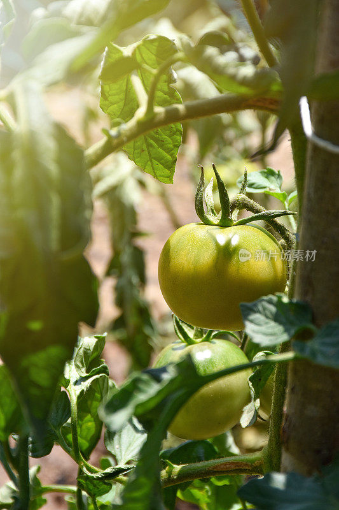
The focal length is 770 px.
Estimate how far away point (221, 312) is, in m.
0.429
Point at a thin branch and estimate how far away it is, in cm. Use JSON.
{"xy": [175, 116], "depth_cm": 35.7}
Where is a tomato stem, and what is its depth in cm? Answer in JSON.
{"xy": [214, 468], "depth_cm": 41.5}
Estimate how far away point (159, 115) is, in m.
0.357
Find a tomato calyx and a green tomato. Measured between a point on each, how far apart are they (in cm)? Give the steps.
Tomato calyx: at (225, 204), depth ~ 45.7 cm
Green tomato: at (219, 273), depth ~ 43.0 cm
Offset across the image ~ 4.0 cm
Depth offset = 45.7 - 43.0 = 2.7 cm
Total distance = sqrt(offset across the image**2 + depth offset**2) = sqrt(4.0**2 + 2.7**2) = 4.8 cm
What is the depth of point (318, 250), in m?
0.349
